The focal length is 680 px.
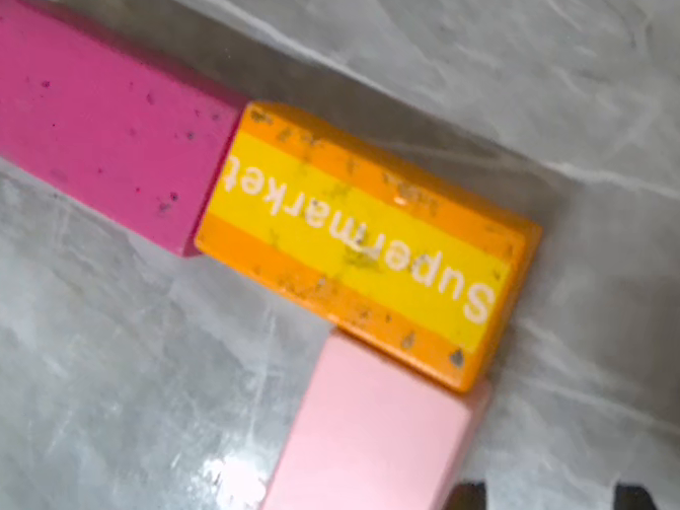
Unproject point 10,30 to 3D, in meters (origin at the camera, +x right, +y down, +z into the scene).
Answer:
(-0.061, -0.042, 0.154)

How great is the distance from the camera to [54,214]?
17.3 cm

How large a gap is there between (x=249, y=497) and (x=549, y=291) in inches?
2.88

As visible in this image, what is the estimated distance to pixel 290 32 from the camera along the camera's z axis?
146 millimetres

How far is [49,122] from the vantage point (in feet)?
0.500

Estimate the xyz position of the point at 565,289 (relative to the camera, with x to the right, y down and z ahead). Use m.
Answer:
(0.042, 0.007, 0.125)

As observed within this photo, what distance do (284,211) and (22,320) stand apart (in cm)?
7.4

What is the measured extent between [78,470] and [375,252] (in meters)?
0.086

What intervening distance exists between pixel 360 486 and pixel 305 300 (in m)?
0.032

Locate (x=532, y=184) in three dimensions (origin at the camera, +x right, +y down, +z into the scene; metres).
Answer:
(0.036, -0.012, 0.126)

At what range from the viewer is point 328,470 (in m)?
0.133

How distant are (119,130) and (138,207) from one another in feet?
0.047

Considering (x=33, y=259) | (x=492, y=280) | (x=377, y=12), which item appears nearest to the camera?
(x=492, y=280)

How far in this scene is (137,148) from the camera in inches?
5.68

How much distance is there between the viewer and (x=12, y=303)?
17.9 cm

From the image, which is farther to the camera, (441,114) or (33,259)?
(33,259)

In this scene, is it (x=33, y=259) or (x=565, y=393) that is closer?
(x=565, y=393)

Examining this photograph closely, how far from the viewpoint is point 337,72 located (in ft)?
0.465

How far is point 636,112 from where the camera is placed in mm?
116

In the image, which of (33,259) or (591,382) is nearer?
(591,382)

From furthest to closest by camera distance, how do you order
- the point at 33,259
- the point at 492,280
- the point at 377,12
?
the point at 33,259
the point at 377,12
the point at 492,280

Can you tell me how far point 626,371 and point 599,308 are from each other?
1.2cm

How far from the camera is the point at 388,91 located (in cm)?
13.7
